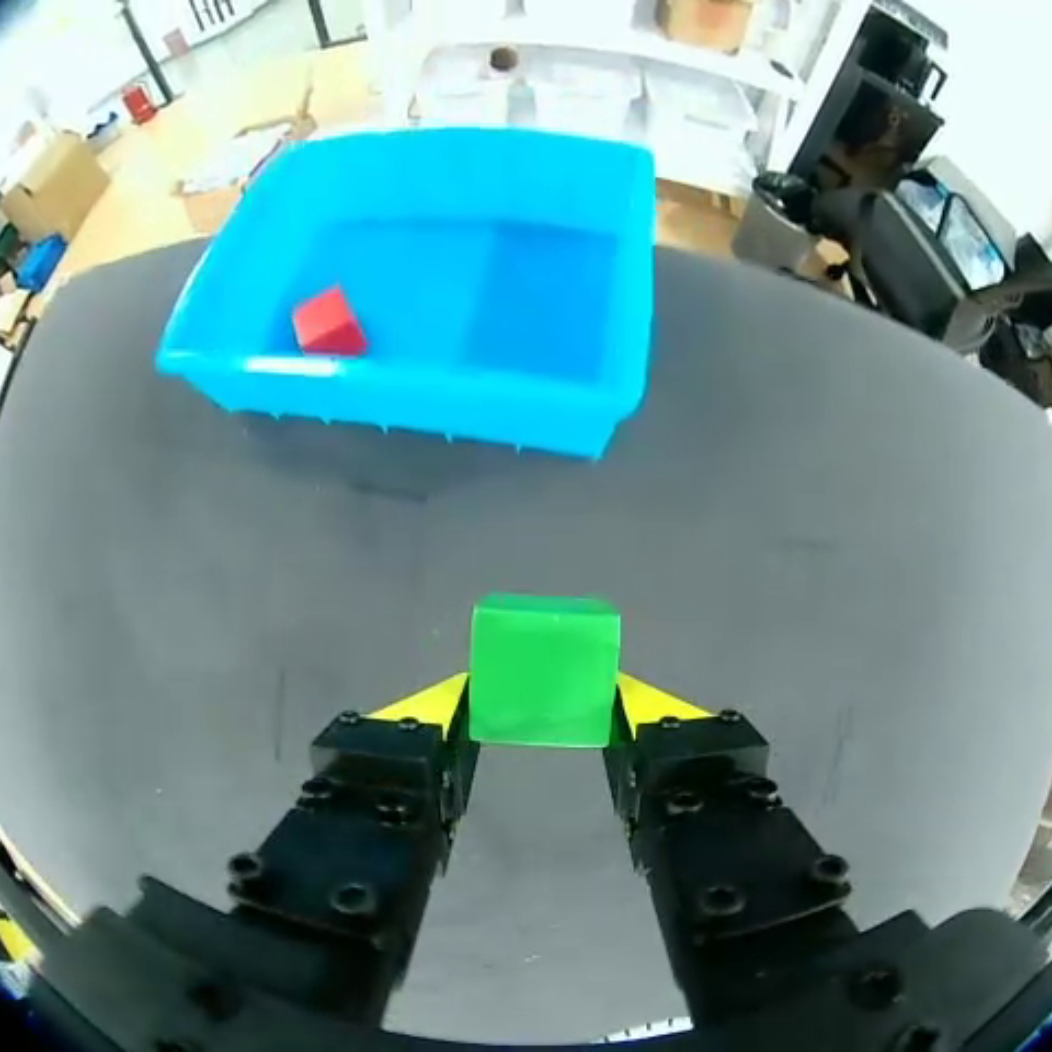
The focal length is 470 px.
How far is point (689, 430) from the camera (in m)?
0.226
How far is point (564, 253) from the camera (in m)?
0.244
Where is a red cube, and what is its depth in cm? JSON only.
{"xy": [325, 323], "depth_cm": 19.7}
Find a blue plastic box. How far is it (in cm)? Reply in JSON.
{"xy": [485, 250], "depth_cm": 24.3}
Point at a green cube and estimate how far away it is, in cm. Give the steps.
Pixel: (544, 656)
Edge pixels: (469, 667), (616, 675)
Size in the image = √((616 − 469)² + (675 − 667)²) = 147 px
True size ≈ 3.2 cm
Depth = focal length × true size / size in the image = 470 × 3.2 / 147 = 10.2 cm
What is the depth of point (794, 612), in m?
0.208
